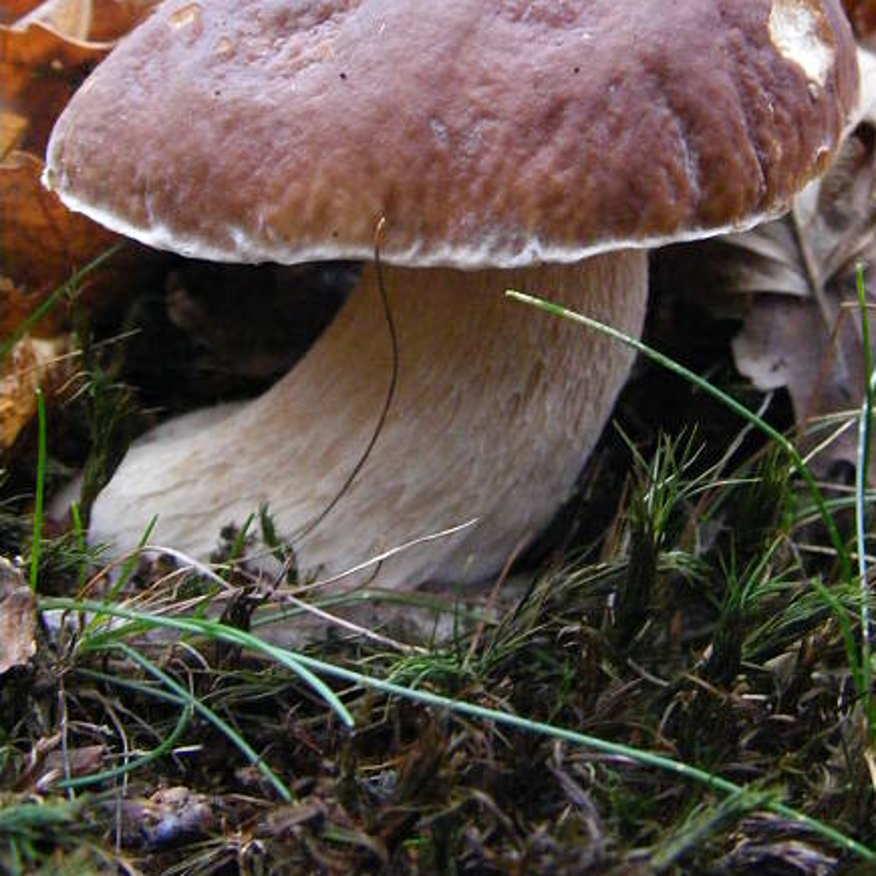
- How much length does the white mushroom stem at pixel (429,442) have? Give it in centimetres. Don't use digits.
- nine centimetres
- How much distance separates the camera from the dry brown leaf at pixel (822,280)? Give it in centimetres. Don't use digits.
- twenty-six centimetres
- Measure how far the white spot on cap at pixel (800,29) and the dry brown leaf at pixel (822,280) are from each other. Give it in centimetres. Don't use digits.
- six centimetres
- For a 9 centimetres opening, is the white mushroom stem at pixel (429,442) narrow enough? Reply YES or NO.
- YES
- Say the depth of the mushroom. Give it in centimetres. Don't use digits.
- nineteen centimetres
